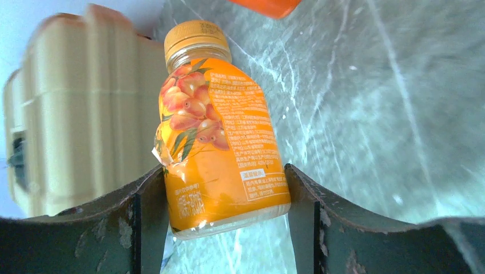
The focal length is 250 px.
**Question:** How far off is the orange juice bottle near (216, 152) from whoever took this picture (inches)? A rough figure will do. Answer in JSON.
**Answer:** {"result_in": 4}

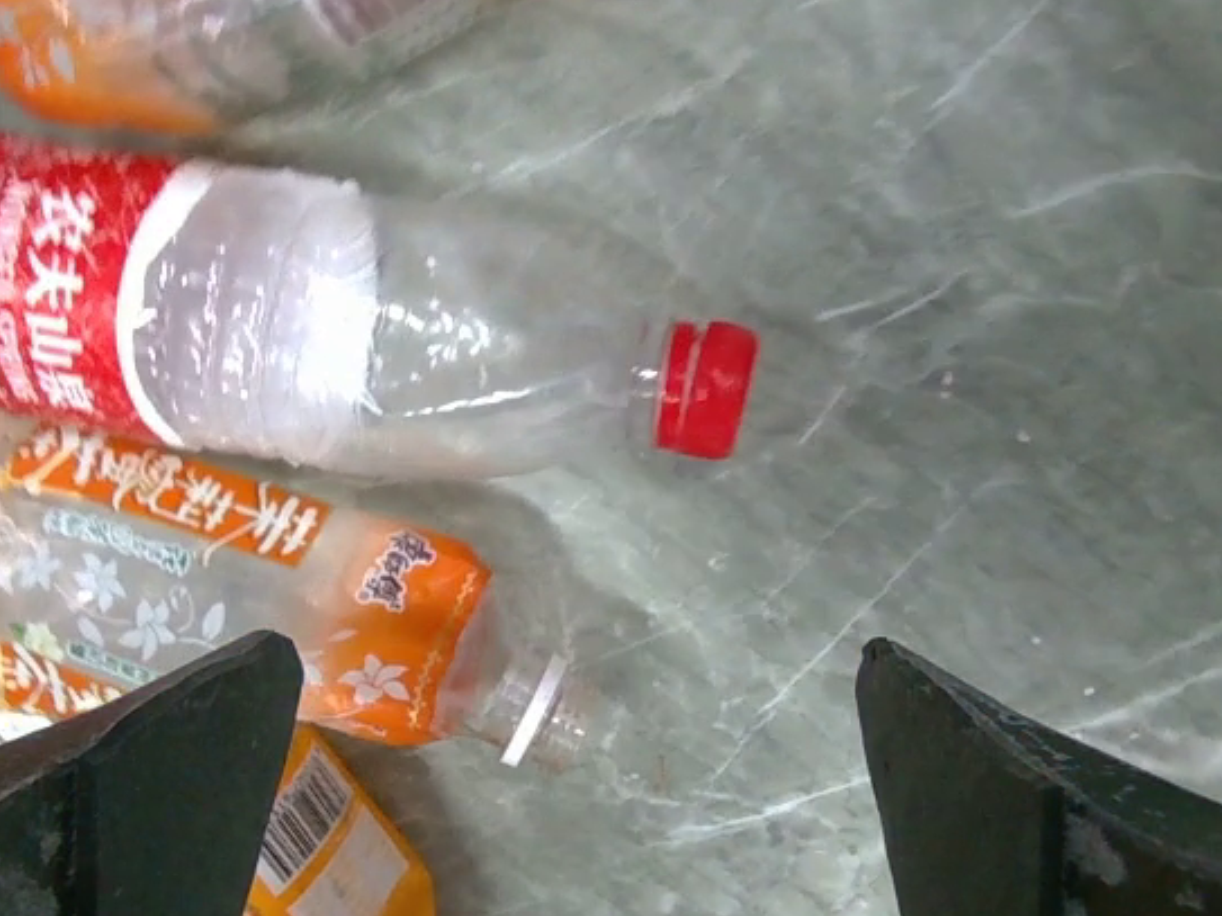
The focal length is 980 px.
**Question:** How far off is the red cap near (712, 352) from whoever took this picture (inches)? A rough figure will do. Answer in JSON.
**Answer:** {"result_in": 9}

